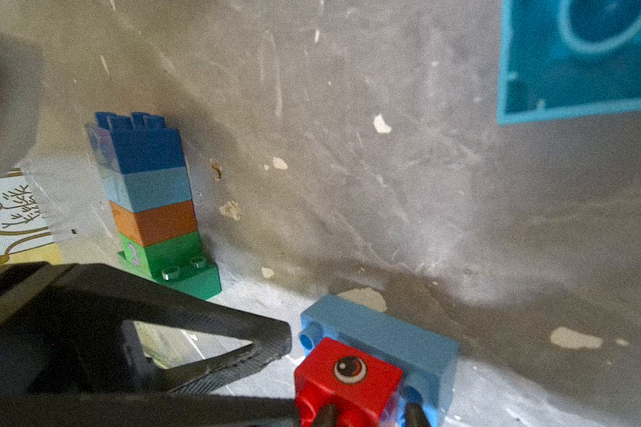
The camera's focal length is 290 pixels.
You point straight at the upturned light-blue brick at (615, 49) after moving 4.2 centimeters to the right and 9.4 centimeters up.
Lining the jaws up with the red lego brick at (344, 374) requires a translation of 0.7 centimeters to the left and 1.3 centimeters up.
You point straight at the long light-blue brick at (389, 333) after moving 0.9 centimeters to the right and 1.2 centimeters up.
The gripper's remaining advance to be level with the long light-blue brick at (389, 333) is 2.5 centimeters.
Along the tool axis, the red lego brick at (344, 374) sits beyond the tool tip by 0.5 centimeters.
